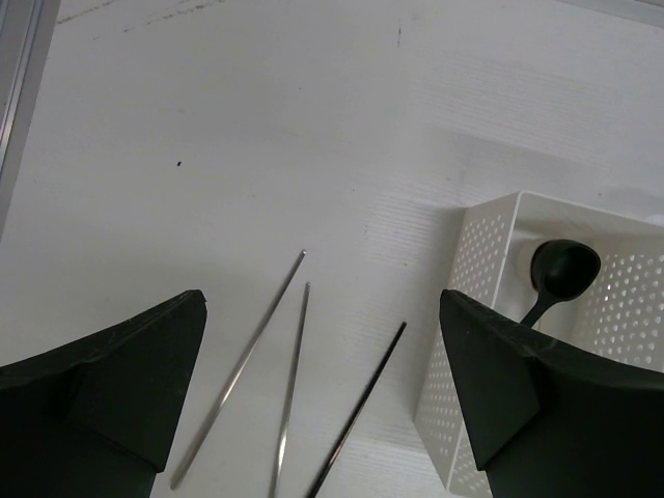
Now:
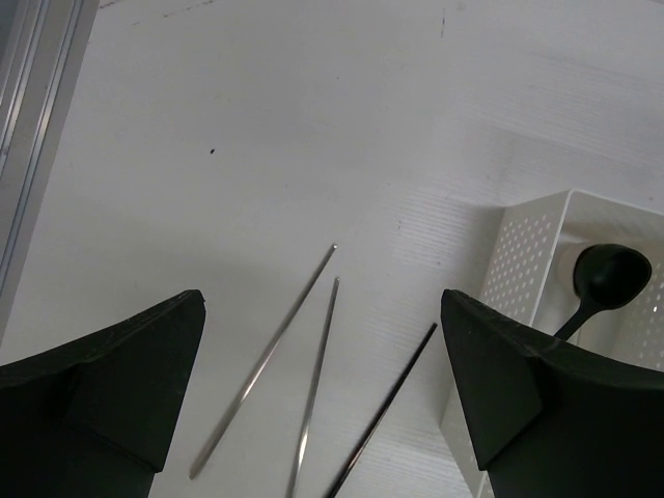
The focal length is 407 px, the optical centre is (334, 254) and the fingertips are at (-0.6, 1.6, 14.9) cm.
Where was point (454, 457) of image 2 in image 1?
[427, 449]
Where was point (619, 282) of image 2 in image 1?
[573, 275]
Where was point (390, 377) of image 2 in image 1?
[364, 376]
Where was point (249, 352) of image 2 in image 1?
[225, 360]
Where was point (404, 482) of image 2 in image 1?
[382, 478]
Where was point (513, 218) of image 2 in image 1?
[472, 218]
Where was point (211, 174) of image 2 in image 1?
[176, 184]
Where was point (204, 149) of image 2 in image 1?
[171, 161]
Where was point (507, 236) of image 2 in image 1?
[468, 235]
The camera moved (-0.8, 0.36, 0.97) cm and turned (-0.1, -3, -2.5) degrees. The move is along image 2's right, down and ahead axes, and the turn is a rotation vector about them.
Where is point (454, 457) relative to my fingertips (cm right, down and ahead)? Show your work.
Same point in image 1: (427, 449)
Lens distortion: small, but the parallax is too slight for a reliable depth
Depth by eye: about 29.4 cm
Right of the camera = (x - centre x) * depth / focal length = (454 - 334) * 29.4 / 407 = 8.7 cm
Down from the camera = (y - centre y) * depth / focal length = (457 - 254) * 29.4 / 407 = 14.7 cm
From the fingertips = (right, down, depth) - fingertips = (8.7, 14.7, 29.4) - (-0.6, 1.6, 14.9) = (9.3, 13.1, 14.5) cm
Between the fingers? no
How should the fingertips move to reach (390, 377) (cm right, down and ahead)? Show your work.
Same point in image 1: (364, 376)
Lens distortion: small, but the parallax is too slight for a reliable depth
Depth by eye: about 34.2 cm
Right of the camera = (x - centre x) * depth / focal length = (390 - 334) * 34.2 / 407 = 4.7 cm
Down from the camera = (y - centre y) * depth / focal length = (377 - 254) * 34.2 / 407 = 10.3 cm
From the fingertips = (right, down, depth) - fingertips = (4.7, 10.3, 34.2) - (-0.6, 1.6, 14.9) = (5.3, 8.7, 19.3) cm
Between the fingers? no
